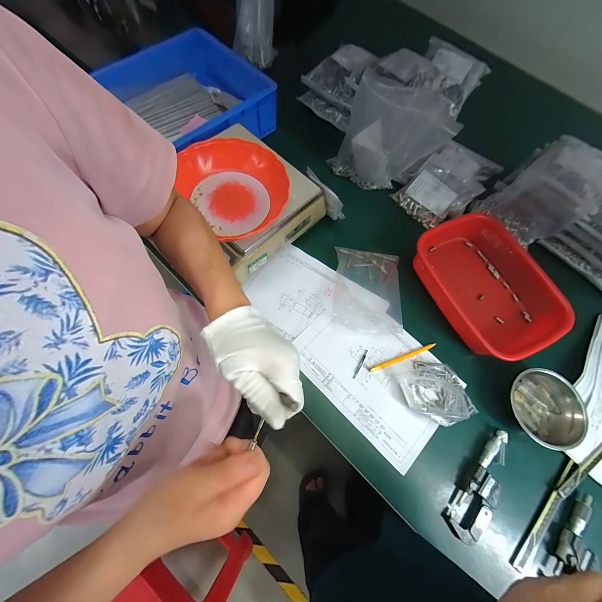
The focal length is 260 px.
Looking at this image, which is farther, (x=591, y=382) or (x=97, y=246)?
(x=591, y=382)

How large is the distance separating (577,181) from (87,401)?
793mm

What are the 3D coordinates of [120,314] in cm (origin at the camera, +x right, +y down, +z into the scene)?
(-12.1, 0.9, 17.3)

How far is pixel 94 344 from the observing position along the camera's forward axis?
16.1cm

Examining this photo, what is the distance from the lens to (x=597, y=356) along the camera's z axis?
492mm

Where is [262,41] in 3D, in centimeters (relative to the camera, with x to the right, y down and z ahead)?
(-9.6, -64.0, 64.0)

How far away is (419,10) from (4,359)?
1159mm

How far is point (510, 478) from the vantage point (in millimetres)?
447

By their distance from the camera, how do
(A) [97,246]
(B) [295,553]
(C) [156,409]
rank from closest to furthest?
(A) [97,246]
(C) [156,409]
(B) [295,553]

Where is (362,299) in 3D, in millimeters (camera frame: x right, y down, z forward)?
(130, -3, 550)

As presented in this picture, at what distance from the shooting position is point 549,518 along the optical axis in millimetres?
417

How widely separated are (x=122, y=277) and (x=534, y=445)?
670 mm

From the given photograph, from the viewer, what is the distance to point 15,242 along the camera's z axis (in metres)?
0.14

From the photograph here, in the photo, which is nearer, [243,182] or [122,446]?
[122,446]

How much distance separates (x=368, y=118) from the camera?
0.61 m

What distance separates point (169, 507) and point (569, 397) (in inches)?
23.64

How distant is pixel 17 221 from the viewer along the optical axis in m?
0.14

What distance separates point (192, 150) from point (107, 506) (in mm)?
510

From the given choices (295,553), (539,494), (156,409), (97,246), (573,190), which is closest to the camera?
(97,246)

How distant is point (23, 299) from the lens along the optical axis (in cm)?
13.8

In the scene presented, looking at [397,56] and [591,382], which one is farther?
[397,56]

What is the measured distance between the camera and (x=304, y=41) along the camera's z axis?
80.5cm

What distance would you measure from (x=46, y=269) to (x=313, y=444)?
1.11m
